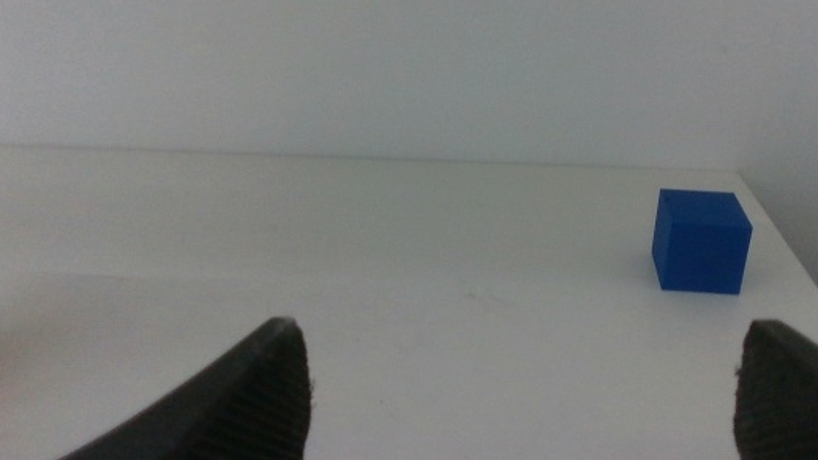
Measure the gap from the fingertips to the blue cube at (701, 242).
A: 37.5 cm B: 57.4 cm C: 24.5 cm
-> A: 37.5 cm
